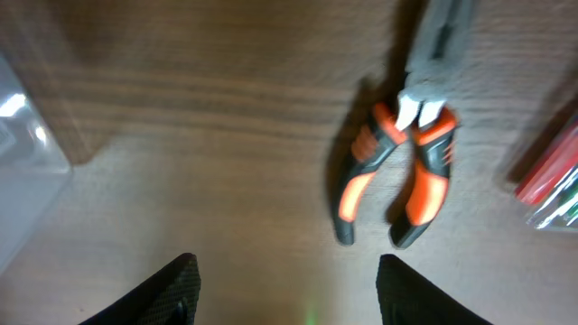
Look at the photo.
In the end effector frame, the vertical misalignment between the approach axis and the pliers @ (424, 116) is 4 centimeters up.
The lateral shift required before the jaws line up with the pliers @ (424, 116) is 6 centimeters right.
